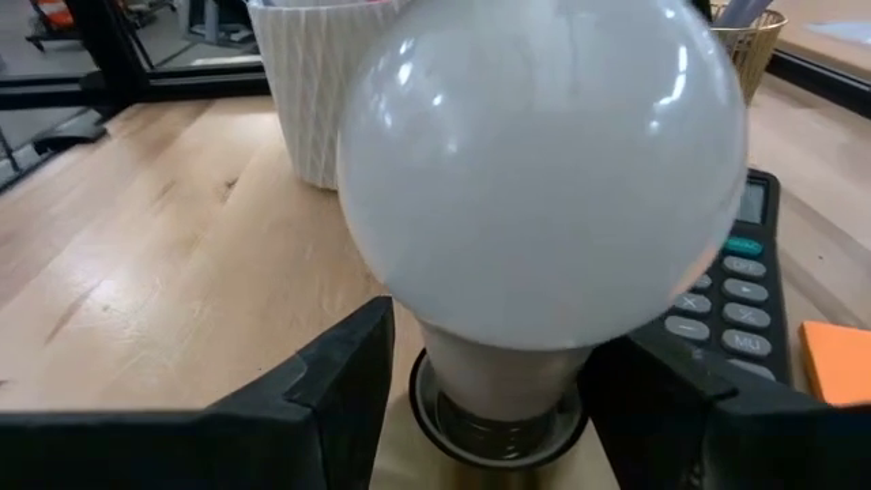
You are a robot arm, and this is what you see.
<question>How far off is the small white rounded lightbulb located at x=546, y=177 from the fingertips in each gripper direction?
A. 2 mm right / 45 mm up / 45 mm back
B. 2 mm right / 45 mm down / 45 mm back</question>
<answer>A</answer>
<question>Tell me whether the jaws would still fall short of the black calculator once pushed 29 mm along their axis.
A. No
B. Yes</question>
<answer>B</answer>
<question>Which way, and how far, should the hand shift sideways to be centered on the black calculator?
A. 118 mm left
B. 118 mm right</question>
<answer>B</answer>
